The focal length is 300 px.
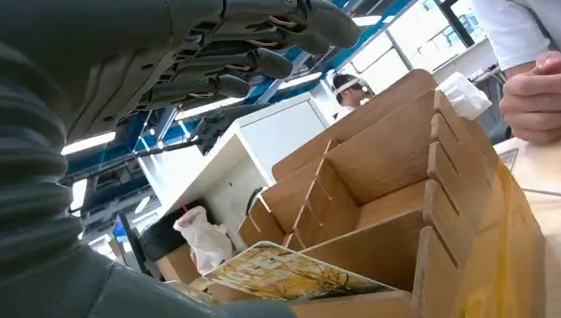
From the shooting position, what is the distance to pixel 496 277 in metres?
0.12

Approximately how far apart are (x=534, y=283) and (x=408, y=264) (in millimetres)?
74

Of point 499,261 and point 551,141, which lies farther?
point 551,141

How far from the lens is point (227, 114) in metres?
0.60

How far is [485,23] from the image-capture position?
0.55m

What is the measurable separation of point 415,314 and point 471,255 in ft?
0.15

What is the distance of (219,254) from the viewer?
83.9 centimetres

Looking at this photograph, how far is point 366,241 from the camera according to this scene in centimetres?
14.0

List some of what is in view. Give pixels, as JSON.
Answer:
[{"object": "card", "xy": [281, 275]}]

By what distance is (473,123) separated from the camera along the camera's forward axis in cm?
18.5

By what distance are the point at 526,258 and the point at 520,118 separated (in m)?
0.20

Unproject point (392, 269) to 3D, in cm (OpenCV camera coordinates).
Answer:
(5.4, 5.4, 14.3)

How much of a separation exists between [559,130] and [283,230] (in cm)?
28.8

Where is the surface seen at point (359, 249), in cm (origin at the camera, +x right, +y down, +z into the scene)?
(3.9, 4.4, 14.4)

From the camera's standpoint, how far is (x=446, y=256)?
107 millimetres

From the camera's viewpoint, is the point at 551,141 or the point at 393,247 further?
the point at 551,141

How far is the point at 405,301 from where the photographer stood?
93 millimetres
